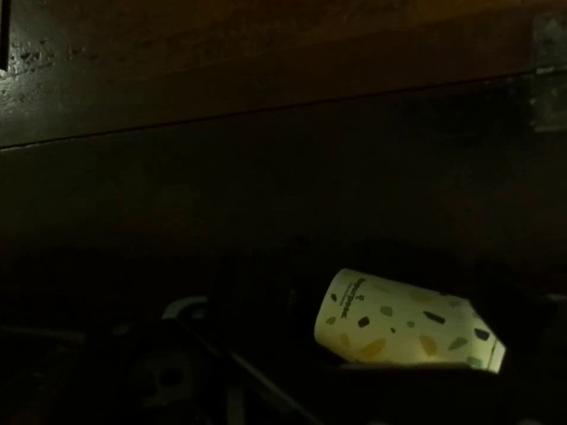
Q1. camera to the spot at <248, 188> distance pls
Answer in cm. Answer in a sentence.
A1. Seen from the camera, the spot at <248, 188> lies at a depth of 35.3 centimetres.

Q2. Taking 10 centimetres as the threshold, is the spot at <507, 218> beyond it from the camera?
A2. Yes.

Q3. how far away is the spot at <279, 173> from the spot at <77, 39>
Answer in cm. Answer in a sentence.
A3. The 3D distance between the spot at <77, 39> and the spot at <279, 173> comes to 21.1 centimetres.

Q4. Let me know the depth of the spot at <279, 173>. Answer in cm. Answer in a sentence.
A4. Judging by eye, the spot at <279, 173> is 33.8 centimetres from the camera.

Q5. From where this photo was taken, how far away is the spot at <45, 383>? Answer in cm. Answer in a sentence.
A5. The estimated depth of the spot at <45, 383> from the camera is 46.4 centimetres.

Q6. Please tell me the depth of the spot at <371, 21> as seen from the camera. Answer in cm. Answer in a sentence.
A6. The camera's distance to the spot at <371, 21> comes out to 27.6 centimetres.

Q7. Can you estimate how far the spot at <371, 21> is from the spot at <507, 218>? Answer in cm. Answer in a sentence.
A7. The spot at <371, 21> lies at a distance from the spot at <507, 218> of about 15.6 centimetres.

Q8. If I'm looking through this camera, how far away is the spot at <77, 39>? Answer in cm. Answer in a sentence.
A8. From the viewpoint of this photo, the spot at <77, 39> is 36.9 centimetres away.

